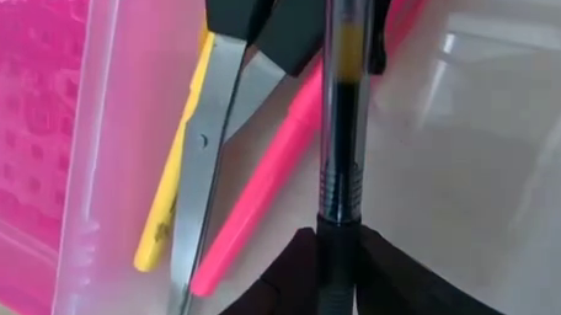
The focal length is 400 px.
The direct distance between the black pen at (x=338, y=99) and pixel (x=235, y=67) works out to 4.0 centimeters.
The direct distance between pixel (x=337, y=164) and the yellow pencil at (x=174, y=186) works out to 7.0 centimeters.
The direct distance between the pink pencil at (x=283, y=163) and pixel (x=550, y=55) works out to 7.0 centimeters.
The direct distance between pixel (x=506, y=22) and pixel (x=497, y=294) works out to 6.8 centimeters.
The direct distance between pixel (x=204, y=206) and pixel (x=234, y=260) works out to 2.0 centimeters.
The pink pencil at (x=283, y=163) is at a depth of 11.4 centimeters.
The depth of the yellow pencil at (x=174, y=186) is 13.6 centimeters.
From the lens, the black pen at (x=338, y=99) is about 8.4 centimeters away.
